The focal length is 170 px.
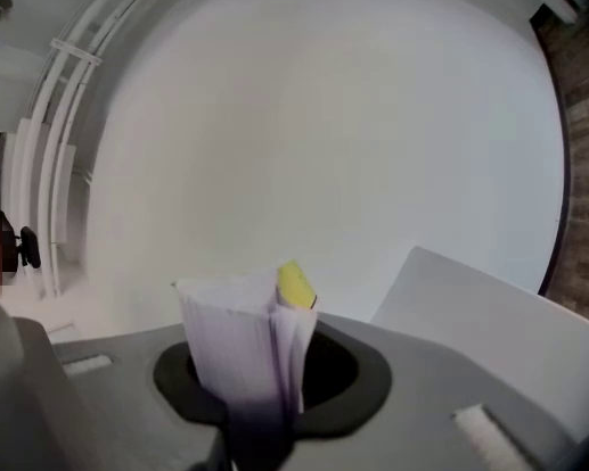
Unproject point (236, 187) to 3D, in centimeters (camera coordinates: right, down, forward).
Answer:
(-16.8, -14.2, 47.1)

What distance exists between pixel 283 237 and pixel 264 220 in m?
0.070

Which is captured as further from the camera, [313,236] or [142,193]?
[142,193]

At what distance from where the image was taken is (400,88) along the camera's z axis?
34.2 centimetres

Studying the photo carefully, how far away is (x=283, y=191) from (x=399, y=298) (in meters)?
0.397

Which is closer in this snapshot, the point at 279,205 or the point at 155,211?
the point at 279,205

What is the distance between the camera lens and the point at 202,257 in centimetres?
53.1

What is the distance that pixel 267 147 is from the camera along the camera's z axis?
43.8 centimetres

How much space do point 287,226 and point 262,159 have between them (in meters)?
0.200

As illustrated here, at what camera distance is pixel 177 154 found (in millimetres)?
499

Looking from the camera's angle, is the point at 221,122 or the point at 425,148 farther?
the point at 221,122

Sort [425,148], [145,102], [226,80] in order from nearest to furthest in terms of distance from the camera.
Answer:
1. [425,148]
2. [226,80]
3. [145,102]

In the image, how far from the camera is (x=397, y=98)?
35.1cm

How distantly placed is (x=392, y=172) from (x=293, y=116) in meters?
0.297

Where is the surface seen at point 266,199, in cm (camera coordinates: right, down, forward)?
(-7.7, -9.9, 46.0)

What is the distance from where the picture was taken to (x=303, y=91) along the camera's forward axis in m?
0.394

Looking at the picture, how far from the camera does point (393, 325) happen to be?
1.149 feet

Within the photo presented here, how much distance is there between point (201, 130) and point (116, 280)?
1000 millimetres

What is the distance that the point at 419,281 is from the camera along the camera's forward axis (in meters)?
0.336

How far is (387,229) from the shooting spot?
41.0 cm

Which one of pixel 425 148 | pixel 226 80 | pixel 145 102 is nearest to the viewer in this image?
pixel 425 148

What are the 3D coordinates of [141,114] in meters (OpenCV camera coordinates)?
(-0.707, -0.574, 0.515)

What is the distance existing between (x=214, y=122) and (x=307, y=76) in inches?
12.56
